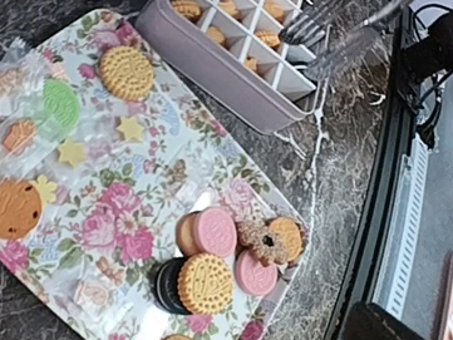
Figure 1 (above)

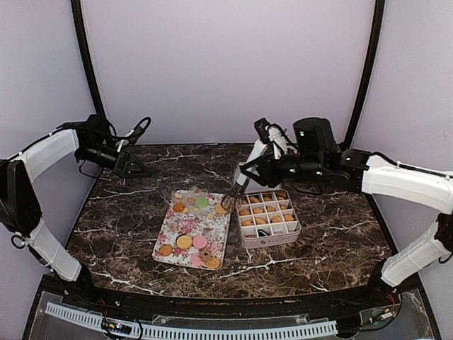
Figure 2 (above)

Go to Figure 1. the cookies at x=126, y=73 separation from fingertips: 10.9 inches
